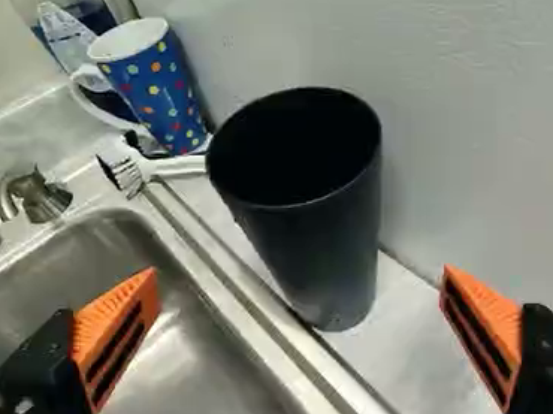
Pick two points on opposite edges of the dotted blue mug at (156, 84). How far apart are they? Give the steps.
Real size ≈ 7.4 cm
Endpoints: (131, 105), (184, 63)
Size in the image = sqrt((184 - 131)^2 + (105 - 63)^2) = 68 px
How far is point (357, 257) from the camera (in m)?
0.200
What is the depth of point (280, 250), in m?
0.180
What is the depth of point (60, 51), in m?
0.408
